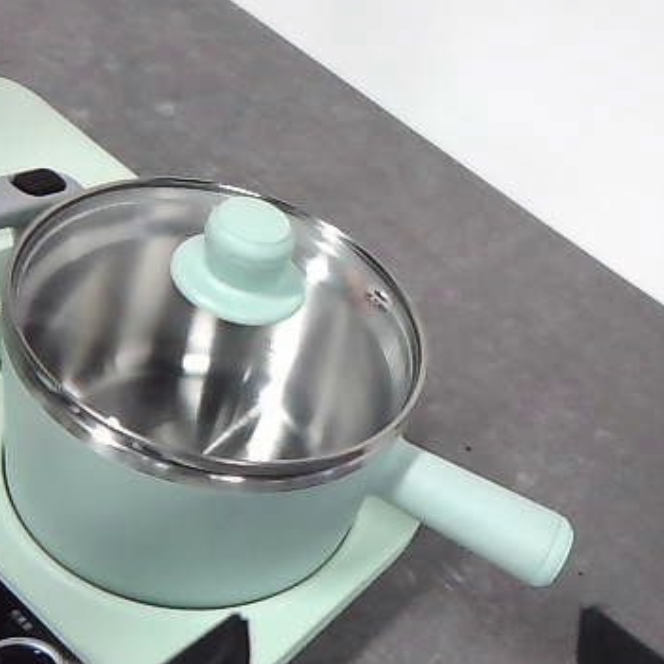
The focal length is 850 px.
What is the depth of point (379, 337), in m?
0.361
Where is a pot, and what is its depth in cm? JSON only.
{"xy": [173, 307], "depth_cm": 34.4}
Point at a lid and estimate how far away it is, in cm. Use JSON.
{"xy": [265, 371], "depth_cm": 35.7}
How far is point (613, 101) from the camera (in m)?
0.680
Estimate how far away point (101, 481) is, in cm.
29.0
